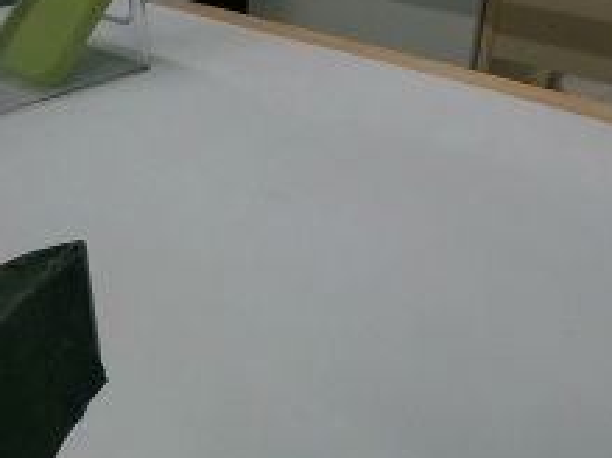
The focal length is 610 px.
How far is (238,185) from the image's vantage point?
313mm

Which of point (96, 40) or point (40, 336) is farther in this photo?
point (96, 40)

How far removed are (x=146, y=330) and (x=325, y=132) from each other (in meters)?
0.188

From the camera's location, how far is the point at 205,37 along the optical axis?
0.530 meters

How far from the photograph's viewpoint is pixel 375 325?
0.748ft

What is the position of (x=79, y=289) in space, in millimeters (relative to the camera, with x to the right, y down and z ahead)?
(-32, 8, 86)

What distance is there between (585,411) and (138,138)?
0.901 ft

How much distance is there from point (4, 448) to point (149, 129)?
0.318 metres

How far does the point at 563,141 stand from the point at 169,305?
0.853 feet

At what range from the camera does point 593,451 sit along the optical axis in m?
0.183

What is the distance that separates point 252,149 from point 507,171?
0.143 m

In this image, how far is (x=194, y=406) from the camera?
195 mm

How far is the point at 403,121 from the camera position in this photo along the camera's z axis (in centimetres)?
38.8

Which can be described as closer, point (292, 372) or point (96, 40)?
point (292, 372)

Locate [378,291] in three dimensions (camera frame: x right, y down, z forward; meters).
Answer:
(0.029, 0.025, 0.244)

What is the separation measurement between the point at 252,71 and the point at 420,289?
27.1cm

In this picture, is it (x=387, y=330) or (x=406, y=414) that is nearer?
(x=406, y=414)

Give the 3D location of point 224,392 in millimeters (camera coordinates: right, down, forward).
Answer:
(-26, 54, 200)

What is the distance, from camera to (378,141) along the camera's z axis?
0.361m

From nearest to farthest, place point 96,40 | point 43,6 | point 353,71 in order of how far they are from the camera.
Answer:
1. point 43,6
2. point 96,40
3. point 353,71

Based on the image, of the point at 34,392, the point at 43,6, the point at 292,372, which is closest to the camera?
the point at 34,392

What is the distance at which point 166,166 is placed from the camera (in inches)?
13.02

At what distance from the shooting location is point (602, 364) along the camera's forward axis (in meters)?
0.213
